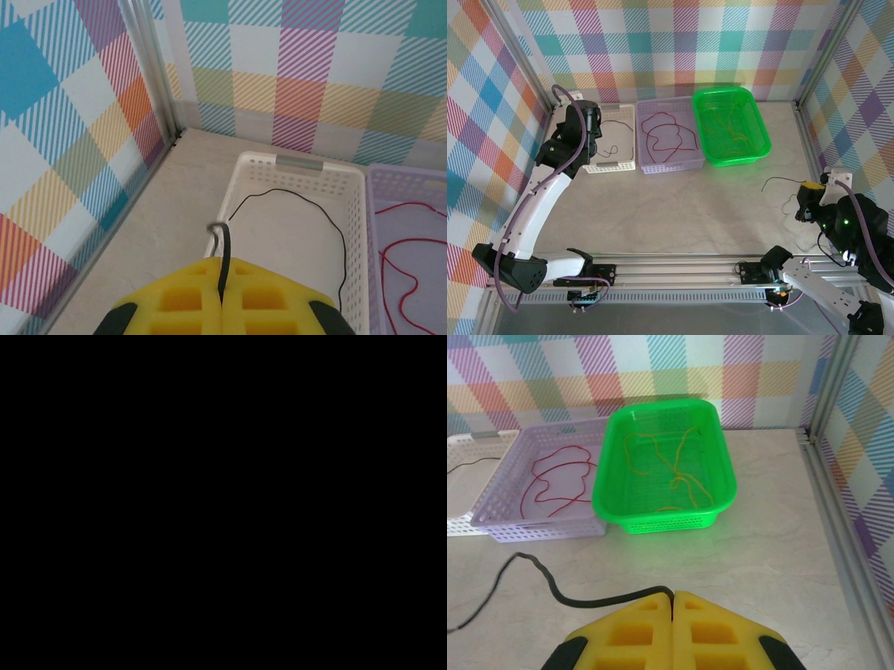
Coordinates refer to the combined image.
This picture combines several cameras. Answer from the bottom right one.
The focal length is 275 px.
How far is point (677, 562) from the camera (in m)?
0.509
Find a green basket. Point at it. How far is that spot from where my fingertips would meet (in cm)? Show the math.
Where the fingertips would meet: pixel (671, 606), depth ≈ 9.3 cm
Green basket: pixel (670, 522), depth ≈ 50.5 cm
Forward = object depth − fingertip depth = 50.5 − 9.3 = 41.2 cm
Right of the fingertips ≈ 0.5 cm
Down from the fingertips ≈ 0.0 cm
Total distance = √(forward² + right² + down²) = √(41.2² + 0.5² + 0.0²) = 41.2 cm
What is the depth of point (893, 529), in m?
0.456
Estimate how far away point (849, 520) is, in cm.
57.0
